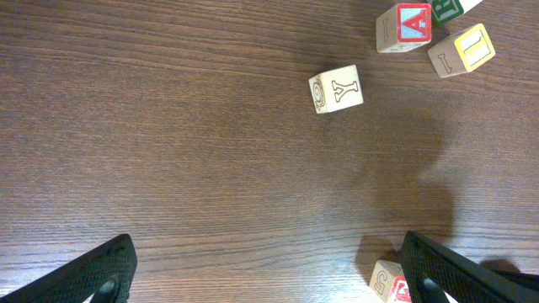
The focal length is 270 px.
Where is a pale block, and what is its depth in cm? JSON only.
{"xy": [335, 87], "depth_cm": 20.7}
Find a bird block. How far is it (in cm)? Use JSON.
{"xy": [402, 23], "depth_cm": 21.0}
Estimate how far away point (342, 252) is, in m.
0.25
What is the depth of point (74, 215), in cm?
21.6
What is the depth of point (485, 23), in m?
0.26
